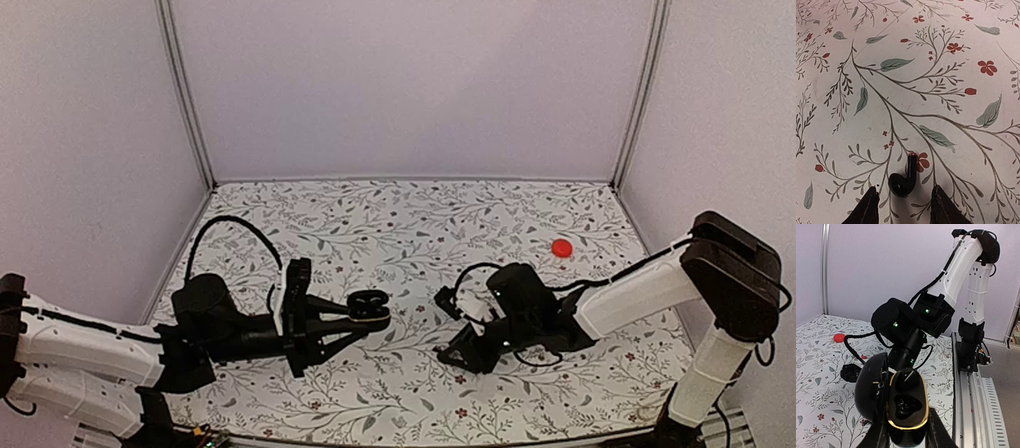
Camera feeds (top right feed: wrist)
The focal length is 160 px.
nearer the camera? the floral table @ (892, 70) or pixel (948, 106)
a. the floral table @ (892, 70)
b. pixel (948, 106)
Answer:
b.
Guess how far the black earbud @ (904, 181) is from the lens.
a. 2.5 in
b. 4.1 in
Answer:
b.
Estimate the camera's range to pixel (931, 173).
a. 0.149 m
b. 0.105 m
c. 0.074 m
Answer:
b.
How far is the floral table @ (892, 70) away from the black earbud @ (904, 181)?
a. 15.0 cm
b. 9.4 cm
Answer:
b.
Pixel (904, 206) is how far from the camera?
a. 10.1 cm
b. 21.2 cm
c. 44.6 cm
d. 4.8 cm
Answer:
a.
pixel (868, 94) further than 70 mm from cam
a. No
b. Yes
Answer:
b.
